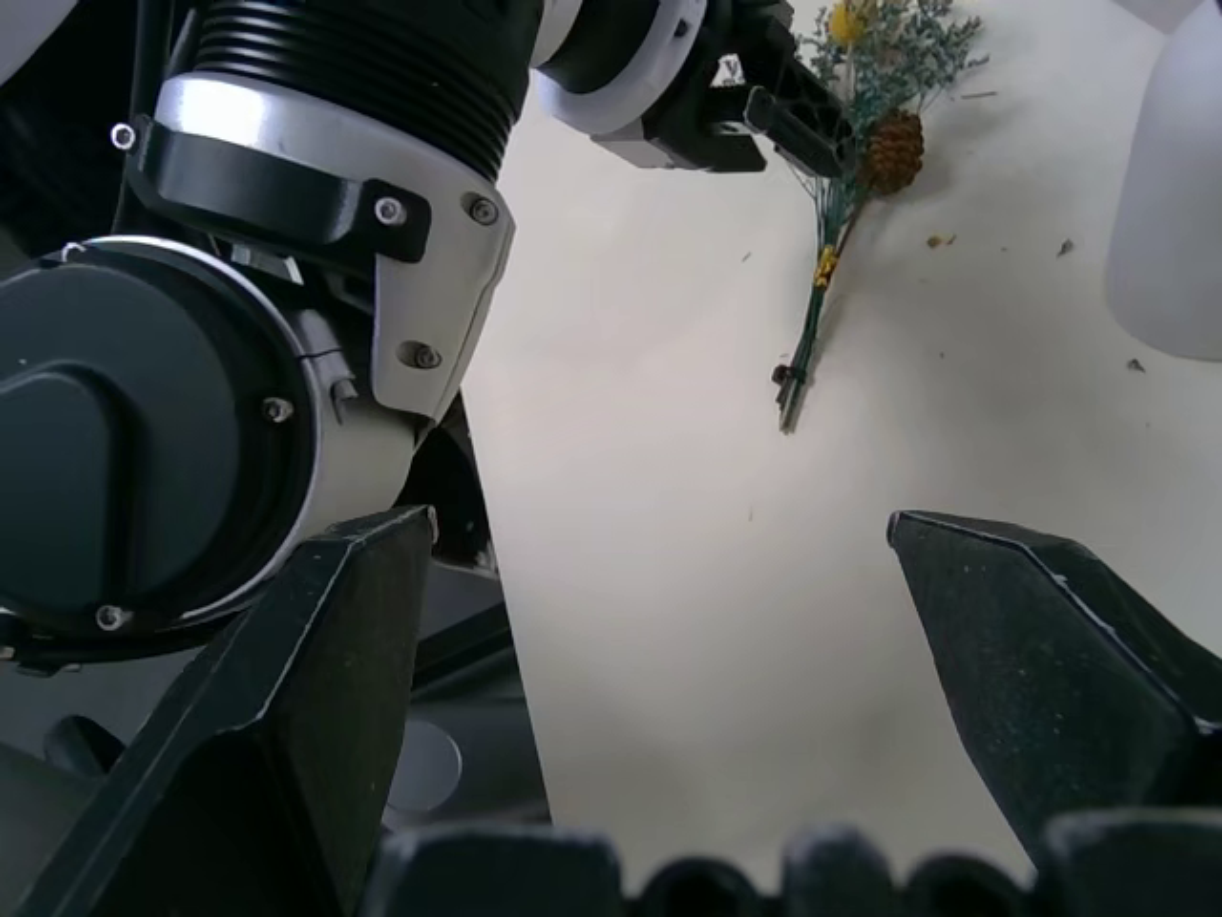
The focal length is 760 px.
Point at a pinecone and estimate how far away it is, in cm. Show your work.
Position in the image: (898, 142)
Endpoints: (867, 145), (920, 160)
Apparent span = sqrt((920 - 867)^2 + (160 - 145)^2) = 55 px
True span ≈ 2.5 cm
Depth = focal length * true span / apparent span = 760 * 2.5 / 55 = 34.5 cm
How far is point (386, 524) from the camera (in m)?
0.09
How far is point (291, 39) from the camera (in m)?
0.13
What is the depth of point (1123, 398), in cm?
26.8
